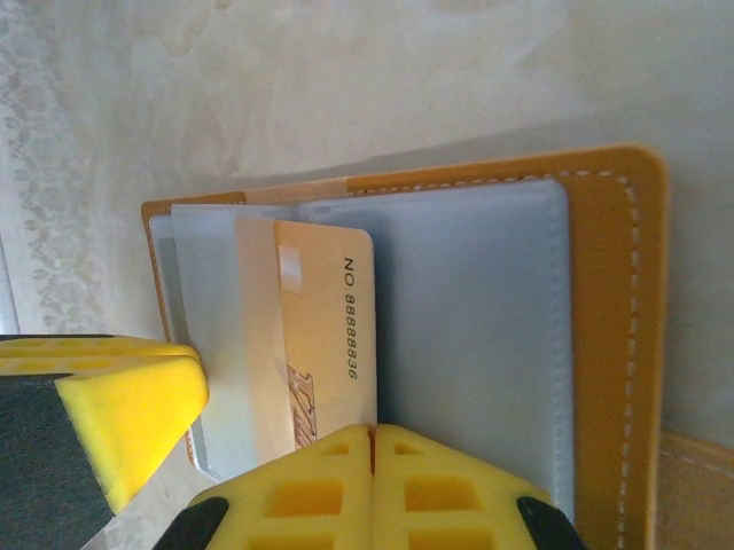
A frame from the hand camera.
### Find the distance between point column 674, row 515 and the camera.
About 64 millimeters from the camera.

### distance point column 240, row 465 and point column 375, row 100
About 115 millimeters.

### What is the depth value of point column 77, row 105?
Its depth is about 226 millimeters.

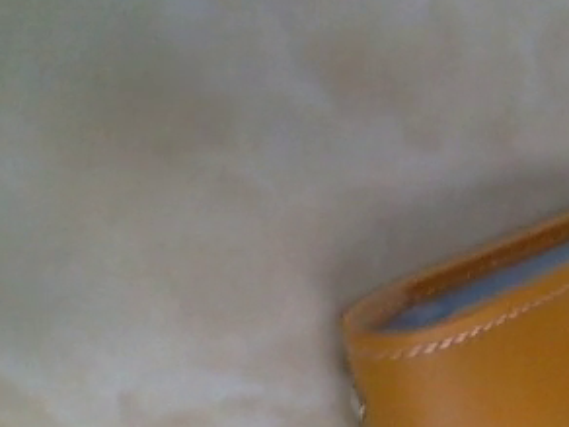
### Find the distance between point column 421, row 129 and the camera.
About 147 millimeters from the camera.

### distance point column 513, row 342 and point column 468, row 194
About 34 millimeters.

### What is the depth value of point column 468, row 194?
Its depth is about 154 millimeters.

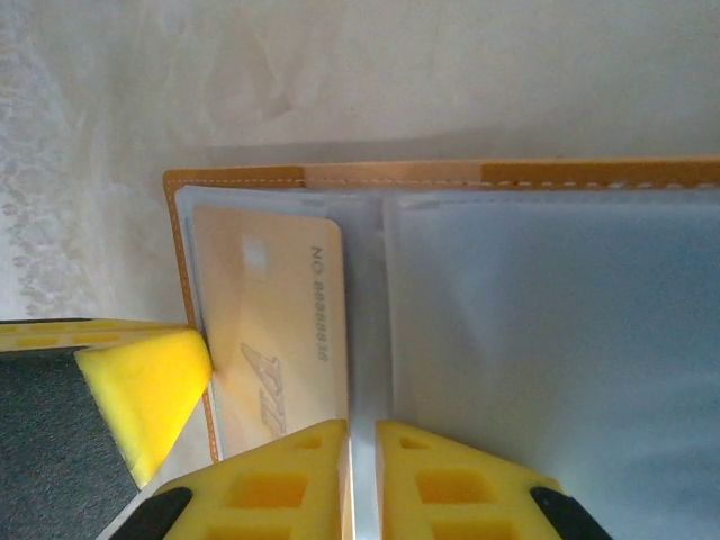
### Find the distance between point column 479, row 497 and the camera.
About 69 millimeters from the camera.

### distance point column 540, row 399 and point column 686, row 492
About 20 millimeters.

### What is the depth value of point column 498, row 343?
Its depth is about 70 millimeters.

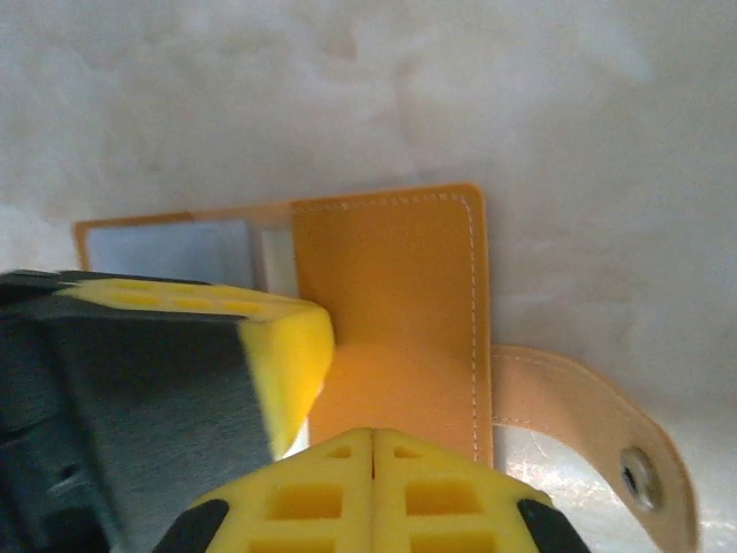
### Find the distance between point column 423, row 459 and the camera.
About 76 millimeters from the camera.

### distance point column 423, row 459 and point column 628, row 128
About 80 millimeters.

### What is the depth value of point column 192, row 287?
Its depth is about 126 millimeters.

